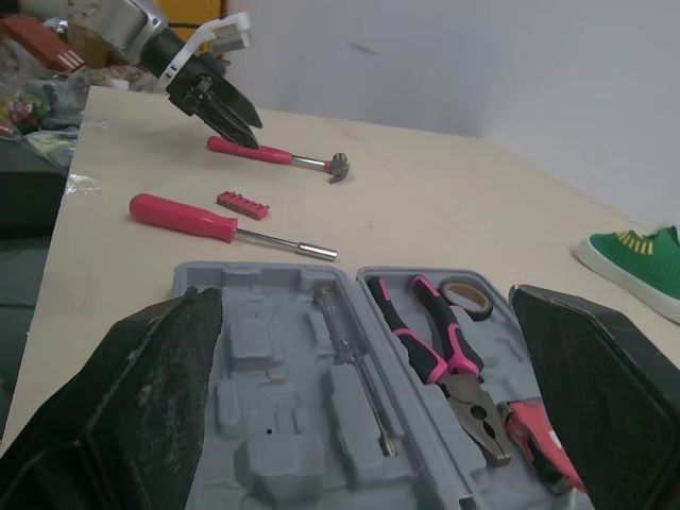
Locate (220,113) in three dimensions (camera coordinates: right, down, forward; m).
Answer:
(-0.128, -0.154, 0.444)

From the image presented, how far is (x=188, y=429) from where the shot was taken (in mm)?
74

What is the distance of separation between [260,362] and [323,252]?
5.83 inches

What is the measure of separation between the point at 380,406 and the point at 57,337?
0.183m

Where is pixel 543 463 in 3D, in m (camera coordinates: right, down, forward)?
(0.103, 0.104, 0.212)

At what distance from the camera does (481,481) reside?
7.98 inches

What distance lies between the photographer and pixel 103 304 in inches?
10.25

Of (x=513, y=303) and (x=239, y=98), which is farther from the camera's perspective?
(x=239, y=98)

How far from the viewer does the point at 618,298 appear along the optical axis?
0.429 metres

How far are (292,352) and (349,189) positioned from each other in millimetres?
297

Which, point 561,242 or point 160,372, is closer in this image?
point 160,372

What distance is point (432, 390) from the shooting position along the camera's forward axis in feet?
0.776

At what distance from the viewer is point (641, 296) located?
1.415 ft

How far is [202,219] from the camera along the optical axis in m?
0.343

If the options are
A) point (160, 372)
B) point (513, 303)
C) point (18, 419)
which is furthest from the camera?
point (18, 419)

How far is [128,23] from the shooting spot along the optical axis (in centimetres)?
40.3

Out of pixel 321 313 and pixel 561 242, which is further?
pixel 561 242

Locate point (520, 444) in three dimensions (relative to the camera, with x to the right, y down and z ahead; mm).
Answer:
(97, 100, 225)

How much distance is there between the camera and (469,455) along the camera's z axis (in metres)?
0.205

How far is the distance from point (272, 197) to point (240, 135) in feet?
0.294

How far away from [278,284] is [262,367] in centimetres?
8.1

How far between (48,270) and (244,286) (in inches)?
5.07

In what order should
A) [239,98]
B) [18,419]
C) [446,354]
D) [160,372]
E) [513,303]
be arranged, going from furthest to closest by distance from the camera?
[239,98], [446,354], [18,419], [513,303], [160,372]
